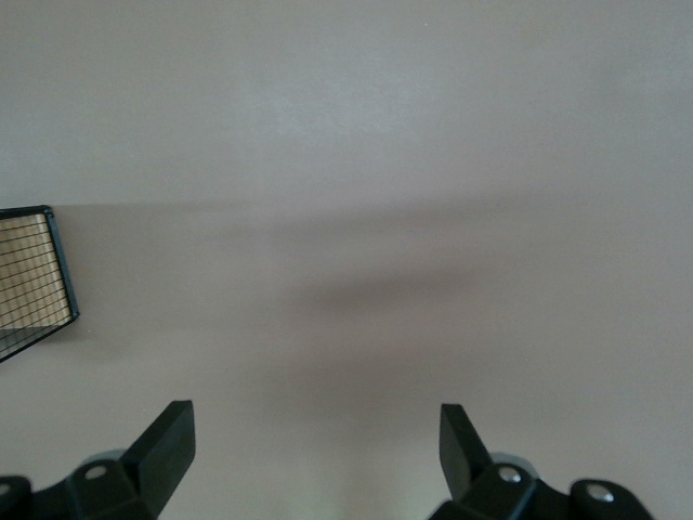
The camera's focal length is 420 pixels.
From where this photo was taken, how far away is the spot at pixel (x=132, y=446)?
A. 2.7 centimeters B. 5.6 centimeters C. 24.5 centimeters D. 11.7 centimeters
D
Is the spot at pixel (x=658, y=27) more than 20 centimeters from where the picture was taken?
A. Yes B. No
A
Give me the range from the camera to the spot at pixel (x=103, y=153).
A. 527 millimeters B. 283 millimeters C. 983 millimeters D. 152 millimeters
A
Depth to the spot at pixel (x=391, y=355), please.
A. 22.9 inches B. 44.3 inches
A
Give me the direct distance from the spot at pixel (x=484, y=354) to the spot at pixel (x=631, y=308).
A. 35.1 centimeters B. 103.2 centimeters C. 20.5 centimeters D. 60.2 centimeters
C
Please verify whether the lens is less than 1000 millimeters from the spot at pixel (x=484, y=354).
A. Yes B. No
A
